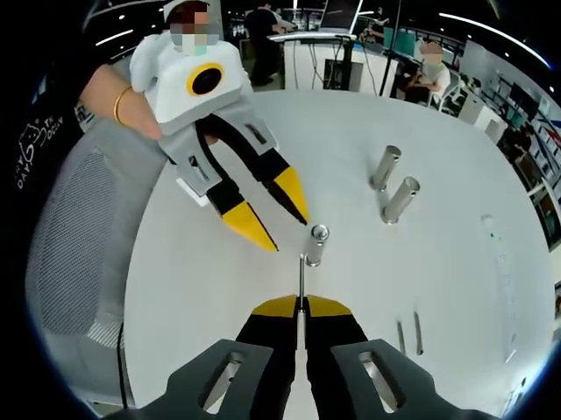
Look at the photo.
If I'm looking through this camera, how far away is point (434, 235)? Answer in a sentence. The range from the camera to point (434, 235) is 195 millimetres.
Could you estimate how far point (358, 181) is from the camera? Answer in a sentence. The z-distance from the camera to point (358, 181) is 244 millimetres.
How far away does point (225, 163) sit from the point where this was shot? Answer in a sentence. The distance between the lens and point (225, 163) is 270 millimetres.
